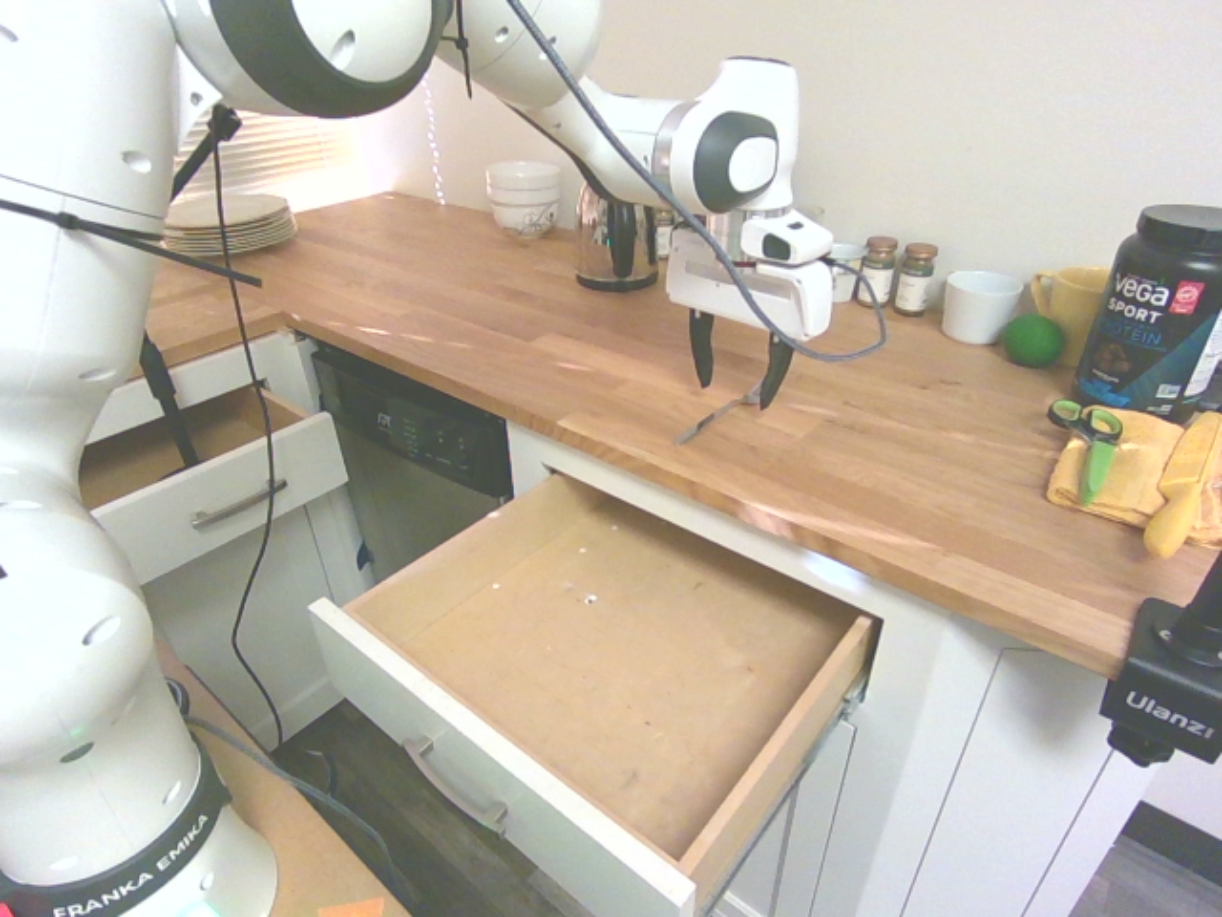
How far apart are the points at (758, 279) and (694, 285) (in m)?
0.088
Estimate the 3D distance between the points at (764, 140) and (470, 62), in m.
0.289
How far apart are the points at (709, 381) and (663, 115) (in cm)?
32.4
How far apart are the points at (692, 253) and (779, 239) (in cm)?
12.7
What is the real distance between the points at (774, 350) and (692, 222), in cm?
17.0
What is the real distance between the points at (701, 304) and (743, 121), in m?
0.232
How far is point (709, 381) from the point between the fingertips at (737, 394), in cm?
4.1
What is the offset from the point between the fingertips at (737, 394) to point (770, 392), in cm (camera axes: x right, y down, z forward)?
2.7, 0.2, -4.9
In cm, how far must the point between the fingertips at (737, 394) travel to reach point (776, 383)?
6.2
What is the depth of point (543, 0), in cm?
44.7
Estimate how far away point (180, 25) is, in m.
0.349
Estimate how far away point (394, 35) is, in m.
0.338
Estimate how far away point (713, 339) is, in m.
0.869
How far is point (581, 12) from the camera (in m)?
0.467
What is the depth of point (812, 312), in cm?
73.4
